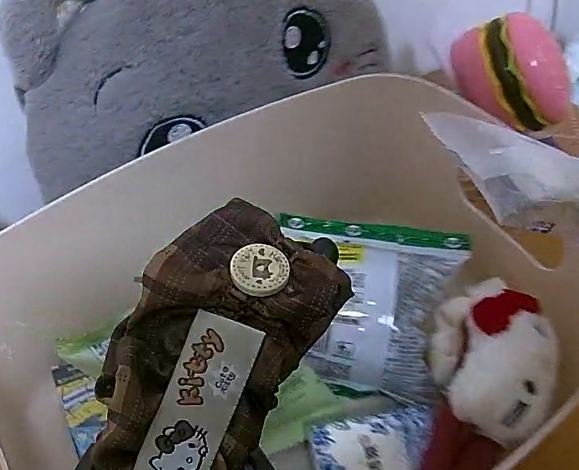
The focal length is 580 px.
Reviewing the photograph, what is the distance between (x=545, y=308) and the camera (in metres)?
0.302

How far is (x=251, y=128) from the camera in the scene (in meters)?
0.310

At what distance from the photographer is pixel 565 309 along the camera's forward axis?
0.944ft

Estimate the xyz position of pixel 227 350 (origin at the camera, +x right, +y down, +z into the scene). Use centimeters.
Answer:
(-1.2, 2.4, 11.7)

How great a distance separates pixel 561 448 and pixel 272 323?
26.0cm

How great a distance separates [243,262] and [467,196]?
252mm

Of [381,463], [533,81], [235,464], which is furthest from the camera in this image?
[533,81]

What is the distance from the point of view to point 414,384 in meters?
0.290

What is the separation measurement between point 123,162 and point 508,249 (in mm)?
222

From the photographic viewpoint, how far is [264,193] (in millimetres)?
333

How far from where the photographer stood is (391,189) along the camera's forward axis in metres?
0.371

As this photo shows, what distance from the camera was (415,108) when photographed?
337mm

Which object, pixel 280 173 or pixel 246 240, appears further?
pixel 280 173

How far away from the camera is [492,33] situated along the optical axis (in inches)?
16.49

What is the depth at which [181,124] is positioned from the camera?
303 millimetres

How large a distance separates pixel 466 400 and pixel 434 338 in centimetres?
4.2

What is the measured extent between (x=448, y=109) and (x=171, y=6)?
0.529 ft

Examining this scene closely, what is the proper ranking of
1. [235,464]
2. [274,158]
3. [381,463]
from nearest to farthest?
[235,464]
[381,463]
[274,158]

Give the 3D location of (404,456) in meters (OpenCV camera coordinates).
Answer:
(0.059, 0.106, 0.268)

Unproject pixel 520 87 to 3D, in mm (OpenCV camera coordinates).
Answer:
(178, -115, 411)

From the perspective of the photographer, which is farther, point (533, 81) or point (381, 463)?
point (533, 81)

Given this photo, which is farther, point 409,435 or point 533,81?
point 533,81

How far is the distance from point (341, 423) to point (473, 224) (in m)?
0.146
